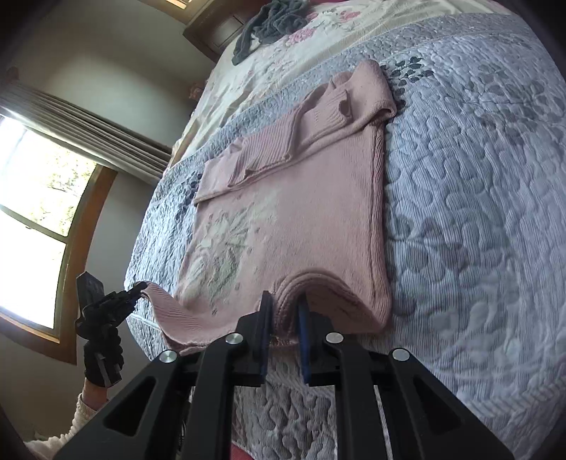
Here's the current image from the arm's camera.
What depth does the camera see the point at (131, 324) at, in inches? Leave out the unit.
26.2
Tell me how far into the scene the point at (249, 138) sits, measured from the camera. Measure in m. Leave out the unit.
0.471
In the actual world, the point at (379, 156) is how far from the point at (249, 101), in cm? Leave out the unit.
56.1
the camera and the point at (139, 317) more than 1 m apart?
no
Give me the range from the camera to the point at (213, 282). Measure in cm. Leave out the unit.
35.2
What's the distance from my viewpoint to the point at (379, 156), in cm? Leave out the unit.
20.7
